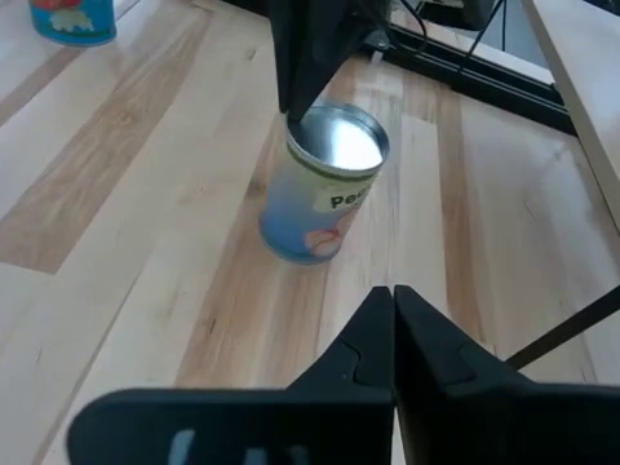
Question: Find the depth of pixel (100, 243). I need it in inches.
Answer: around 11.3 inches

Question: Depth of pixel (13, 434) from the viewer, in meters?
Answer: around 0.214 meters

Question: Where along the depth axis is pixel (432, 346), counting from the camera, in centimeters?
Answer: around 6.9 centimeters

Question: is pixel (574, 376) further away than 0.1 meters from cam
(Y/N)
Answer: Y

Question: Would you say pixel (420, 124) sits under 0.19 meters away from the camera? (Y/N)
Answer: N

